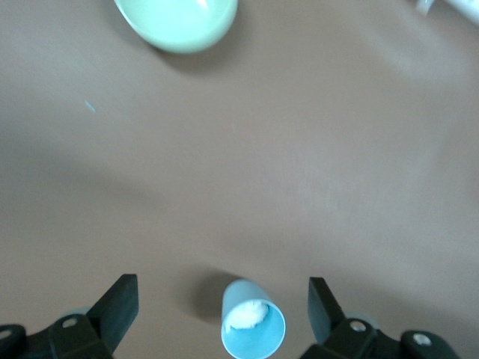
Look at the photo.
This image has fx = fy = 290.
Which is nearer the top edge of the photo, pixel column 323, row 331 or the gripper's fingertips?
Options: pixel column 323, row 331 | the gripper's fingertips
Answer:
the gripper's fingertips
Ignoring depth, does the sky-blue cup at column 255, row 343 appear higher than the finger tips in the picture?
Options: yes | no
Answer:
no
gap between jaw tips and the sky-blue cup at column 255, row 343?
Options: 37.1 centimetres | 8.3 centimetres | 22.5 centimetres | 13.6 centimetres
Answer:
22.5 centimetres
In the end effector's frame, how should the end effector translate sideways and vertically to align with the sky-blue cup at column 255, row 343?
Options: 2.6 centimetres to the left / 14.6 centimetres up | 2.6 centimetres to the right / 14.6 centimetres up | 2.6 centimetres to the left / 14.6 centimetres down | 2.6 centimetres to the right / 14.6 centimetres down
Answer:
2.6 centimetres to the right / 14.6 centimetres down
